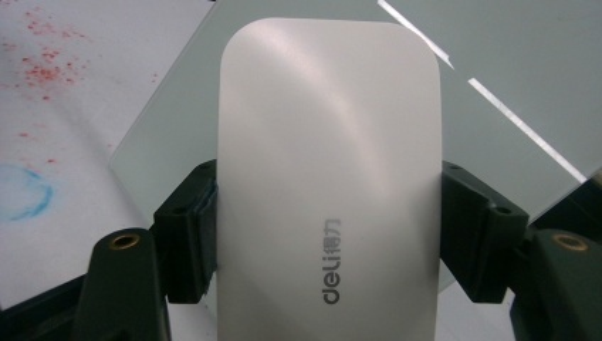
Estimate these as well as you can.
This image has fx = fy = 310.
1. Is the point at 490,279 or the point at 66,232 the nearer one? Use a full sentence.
Looking at the point at 490,279 and the point at 66,232, the camera sits closer to the point at 490,279.
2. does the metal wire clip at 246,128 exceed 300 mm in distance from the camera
This image doesn't seem to have a metal wire clip in it.
